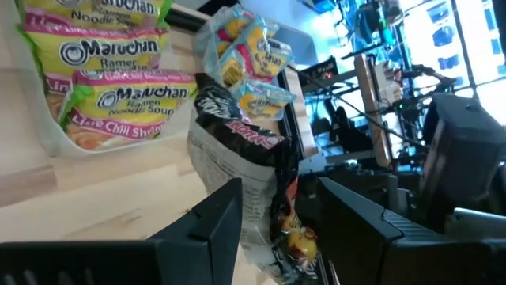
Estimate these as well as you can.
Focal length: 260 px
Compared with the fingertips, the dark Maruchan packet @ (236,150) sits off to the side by 2cm left.
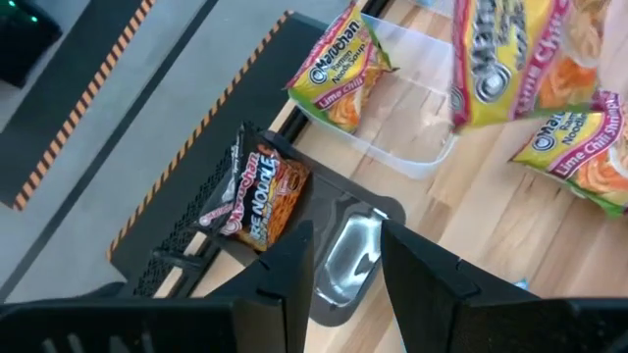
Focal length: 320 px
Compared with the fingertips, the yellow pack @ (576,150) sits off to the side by 25cm right.
